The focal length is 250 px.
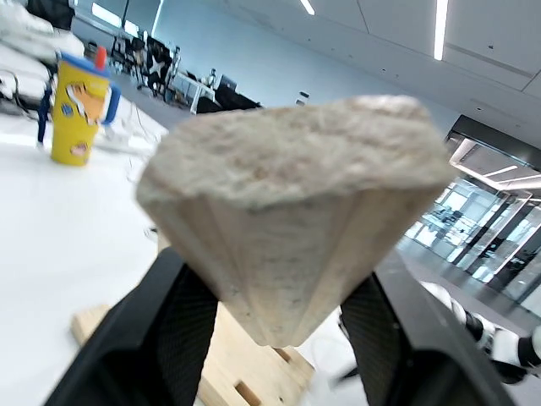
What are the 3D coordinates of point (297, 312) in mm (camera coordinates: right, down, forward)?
(6, 28, 78)

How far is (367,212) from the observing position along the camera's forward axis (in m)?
0.04

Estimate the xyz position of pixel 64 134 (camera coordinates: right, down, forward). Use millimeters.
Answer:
(-429, -175, 519)

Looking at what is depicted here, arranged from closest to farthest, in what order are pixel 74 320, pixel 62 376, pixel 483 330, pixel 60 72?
pixel 62 376 < pixel 74 320 < pixel 483 330 < pixel 60 72

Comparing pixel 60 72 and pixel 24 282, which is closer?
pixel 24 282

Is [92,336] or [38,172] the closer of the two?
[92,336]

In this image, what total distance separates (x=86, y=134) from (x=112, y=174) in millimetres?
98

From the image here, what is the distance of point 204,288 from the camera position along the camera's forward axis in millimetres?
76

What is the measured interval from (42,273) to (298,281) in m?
0.39

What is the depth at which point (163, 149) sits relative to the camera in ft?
0.16

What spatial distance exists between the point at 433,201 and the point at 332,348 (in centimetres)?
46.2

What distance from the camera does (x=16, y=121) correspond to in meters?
0.60

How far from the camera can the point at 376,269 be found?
66mm

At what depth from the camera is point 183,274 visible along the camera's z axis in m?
0.07

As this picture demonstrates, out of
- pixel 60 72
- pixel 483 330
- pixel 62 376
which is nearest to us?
pixel 62 376

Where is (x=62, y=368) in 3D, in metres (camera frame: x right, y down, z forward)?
(-0.202, 0.139, 0.240)

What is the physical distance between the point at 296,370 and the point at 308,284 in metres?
0.34

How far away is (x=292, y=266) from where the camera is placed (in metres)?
0.06

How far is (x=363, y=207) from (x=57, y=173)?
647mm

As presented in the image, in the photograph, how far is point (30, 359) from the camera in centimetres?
23.3

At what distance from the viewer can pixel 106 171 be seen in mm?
604

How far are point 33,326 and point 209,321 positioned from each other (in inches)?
11.76

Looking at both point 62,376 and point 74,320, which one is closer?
point 62,376
